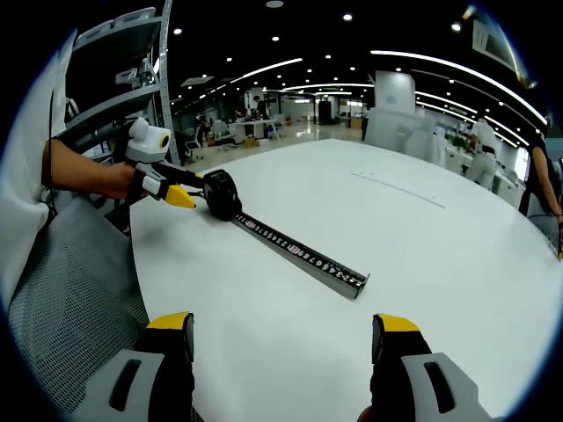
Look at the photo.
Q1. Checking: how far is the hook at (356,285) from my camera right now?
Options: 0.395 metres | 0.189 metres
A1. 0.189 metres

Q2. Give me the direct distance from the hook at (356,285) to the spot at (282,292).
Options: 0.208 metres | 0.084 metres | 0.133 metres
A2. 0.084 metres

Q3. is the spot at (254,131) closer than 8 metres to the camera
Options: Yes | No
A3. Yes

